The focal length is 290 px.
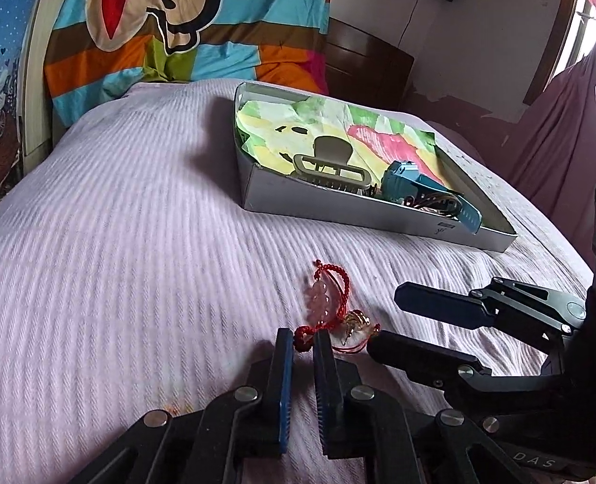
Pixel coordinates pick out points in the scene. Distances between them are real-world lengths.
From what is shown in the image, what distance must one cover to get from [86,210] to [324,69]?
5.154ft

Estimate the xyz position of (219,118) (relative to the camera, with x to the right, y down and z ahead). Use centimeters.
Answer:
(-8.3, -13.2, 28.3)

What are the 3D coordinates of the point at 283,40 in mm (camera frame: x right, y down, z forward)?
(-72, -959, 1144)

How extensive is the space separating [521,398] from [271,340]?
0.345 ft

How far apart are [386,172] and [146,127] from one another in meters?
0.218

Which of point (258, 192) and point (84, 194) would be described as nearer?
point (84, 194)

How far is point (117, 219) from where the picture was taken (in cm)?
11.3

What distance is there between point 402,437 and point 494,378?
2.46 inches

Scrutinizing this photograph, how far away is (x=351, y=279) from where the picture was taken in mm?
170

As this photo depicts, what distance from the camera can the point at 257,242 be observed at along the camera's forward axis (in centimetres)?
16.9

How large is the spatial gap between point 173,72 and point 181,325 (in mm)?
1202

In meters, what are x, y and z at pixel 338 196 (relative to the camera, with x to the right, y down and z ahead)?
(0.028, -0.032, 0.203)

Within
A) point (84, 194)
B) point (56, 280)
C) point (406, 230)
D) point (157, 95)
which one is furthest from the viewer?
point (157, 95)

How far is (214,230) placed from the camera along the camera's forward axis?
0.152 metres

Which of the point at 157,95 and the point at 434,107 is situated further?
the point at 434,107

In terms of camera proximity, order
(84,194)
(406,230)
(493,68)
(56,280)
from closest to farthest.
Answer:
(56,280) → (84,194) → (406,230) → (493,68)

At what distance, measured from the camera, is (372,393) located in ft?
0.241

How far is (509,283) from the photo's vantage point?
0.495ft

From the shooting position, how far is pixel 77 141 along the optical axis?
0.554 ft

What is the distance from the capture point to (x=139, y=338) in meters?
0.084

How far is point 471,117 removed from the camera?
1.199 metres

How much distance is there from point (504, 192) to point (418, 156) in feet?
0.704

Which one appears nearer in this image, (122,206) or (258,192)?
(122,206)
